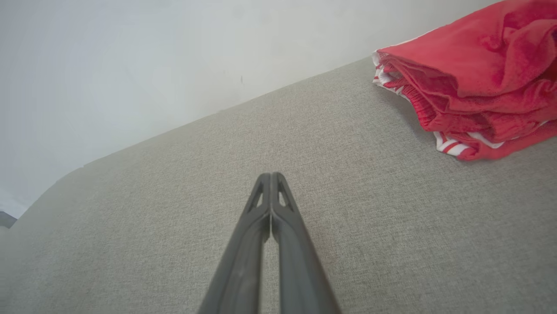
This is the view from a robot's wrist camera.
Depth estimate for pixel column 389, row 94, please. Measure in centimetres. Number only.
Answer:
25.3
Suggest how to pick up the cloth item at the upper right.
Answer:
Pinch a loose fold and lift gently.
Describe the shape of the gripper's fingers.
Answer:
They are long and slender, narrowing towards their tips.
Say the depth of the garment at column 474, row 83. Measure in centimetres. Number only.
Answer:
13.3
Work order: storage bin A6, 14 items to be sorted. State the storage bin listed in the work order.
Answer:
The storage bin listed is A6.
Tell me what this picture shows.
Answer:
A gripper is pointed across a grey, fabric-like surface, with a red piece of clothing with white trim bunched up at the upper right and a pale wall behind.
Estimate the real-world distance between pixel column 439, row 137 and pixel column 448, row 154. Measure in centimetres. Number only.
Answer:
1.9
